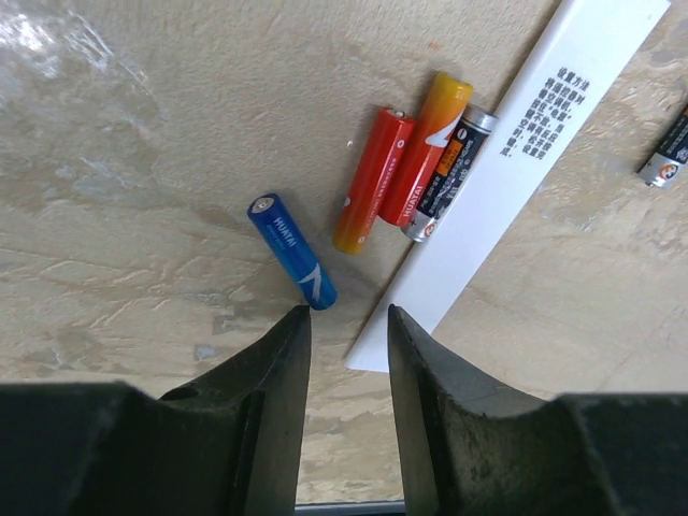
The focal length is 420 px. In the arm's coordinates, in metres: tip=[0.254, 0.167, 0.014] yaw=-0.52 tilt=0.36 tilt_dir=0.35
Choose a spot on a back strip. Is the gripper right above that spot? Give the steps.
Back strip: at (538, 118)
Where the gripper would land: (344, 302)
Error right in the picture: about 0.056 m
Error up in the picture: about 0.065 m
Picture right, in the arm's axes = (cos(yaw), sin(yaw)) = (cos(-0.52), sin(-0.52)) = (0.868, -0.497)
Picture up, in the arm's axes = (-sin(yaw), cos(yaw)) = (0.497, 0.868)
Move = error right * picture right + error up * picture up = 0.056 * (0.868, -0.497) + 0.065 * (0.497, 0.868) = (0.081, 0.029) m
Target = tip + move = (0.254, 0.167) + (0.081, 0.029) = (0.335, 0.196) m
Length of the move = sqrt(0.081^2 + 0.029^2) = 0.086 m
Lined up (within 0.02 m)? 0.086 >= 0.02, so no
